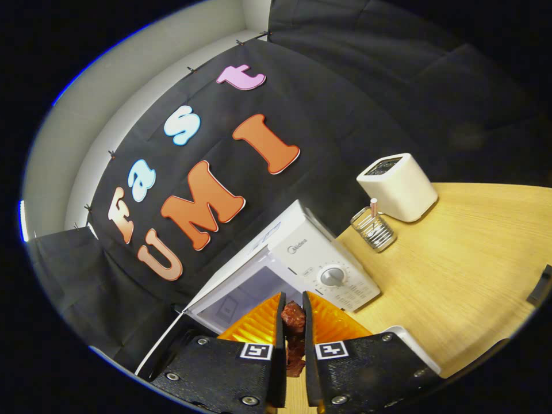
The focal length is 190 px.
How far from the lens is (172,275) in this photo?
2.583 feet

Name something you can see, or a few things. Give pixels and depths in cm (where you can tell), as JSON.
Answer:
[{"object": "food", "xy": [294, 328], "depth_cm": 8.2}, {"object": "white toaster", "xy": [398, 187], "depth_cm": 33.7}, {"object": "wooden bench", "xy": [468, 270]}, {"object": "small wire rack", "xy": [374, 228]}, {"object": "microwave oven", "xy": [319, 261], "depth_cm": 26.1}, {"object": "oven door", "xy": [161, 351]}]

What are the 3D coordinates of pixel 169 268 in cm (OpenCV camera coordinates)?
(-55.4, 35.2, 78.5)

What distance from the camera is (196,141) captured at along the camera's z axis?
0.71 meters

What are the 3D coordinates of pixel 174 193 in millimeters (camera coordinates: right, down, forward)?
(-458, -71, 738)

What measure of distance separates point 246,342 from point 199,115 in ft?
3.00

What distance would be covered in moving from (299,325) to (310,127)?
2.413ft

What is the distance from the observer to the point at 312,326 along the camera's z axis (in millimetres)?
77

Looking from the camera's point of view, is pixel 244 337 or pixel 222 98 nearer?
pixel 244 337

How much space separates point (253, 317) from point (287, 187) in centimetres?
62.5

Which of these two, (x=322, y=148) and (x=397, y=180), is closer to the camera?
(x=397, y=180)

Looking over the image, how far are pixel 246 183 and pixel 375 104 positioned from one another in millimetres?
694

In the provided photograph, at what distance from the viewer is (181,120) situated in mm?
714

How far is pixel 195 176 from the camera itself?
72.1 cm

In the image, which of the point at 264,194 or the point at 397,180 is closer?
the point at 397,180

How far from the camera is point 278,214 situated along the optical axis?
27.55 inches

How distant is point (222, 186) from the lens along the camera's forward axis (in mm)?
714

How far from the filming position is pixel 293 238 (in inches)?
10.26
